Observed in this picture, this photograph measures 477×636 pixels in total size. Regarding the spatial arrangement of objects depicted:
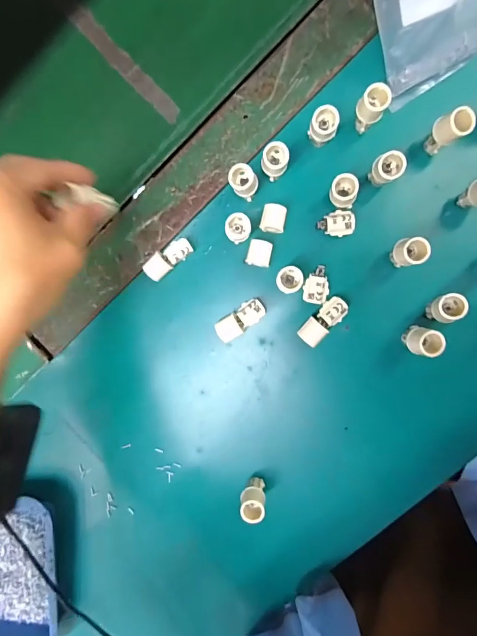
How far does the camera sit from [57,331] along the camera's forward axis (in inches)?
13.36

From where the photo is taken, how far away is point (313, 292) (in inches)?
11.77

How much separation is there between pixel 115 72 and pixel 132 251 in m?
0.16

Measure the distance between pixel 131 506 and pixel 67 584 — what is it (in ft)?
0.34

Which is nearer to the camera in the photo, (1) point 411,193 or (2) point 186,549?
(1) point 411,193

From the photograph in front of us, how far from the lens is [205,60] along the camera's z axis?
0.32 meters

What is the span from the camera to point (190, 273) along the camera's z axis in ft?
1.07

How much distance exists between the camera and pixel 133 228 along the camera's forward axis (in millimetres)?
323

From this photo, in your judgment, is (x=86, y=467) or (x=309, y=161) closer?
(x=309, y=161)

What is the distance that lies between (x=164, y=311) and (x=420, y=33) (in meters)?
0.28

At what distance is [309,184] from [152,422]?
253 millimetres

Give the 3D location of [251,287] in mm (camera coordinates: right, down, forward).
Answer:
(11, -27, 322)

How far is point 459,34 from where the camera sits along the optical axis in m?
0.26

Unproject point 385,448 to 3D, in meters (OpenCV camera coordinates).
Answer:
(0.127, 0.113, 0.316)

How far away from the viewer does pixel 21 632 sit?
0.35 metres

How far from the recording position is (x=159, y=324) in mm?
335

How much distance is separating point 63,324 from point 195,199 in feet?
0.55

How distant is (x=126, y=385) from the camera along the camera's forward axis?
0.34 meters

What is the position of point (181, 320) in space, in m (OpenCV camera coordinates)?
(-0.052, 0.002, 0.332)

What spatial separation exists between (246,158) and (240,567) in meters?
0.36

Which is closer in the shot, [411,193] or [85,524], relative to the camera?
[411,193]
